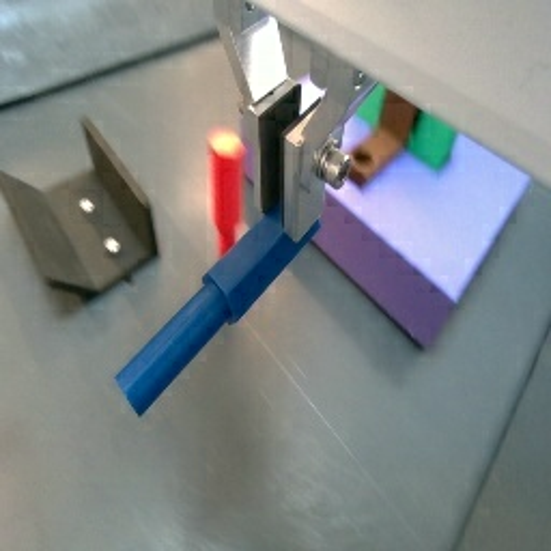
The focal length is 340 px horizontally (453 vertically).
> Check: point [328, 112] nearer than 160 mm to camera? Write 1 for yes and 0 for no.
1
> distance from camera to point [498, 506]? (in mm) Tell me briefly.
Maybe 206 mm.
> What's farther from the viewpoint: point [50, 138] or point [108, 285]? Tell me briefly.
Looks like point [50, 138].
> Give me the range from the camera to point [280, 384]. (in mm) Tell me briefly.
Depth: 253 mm.
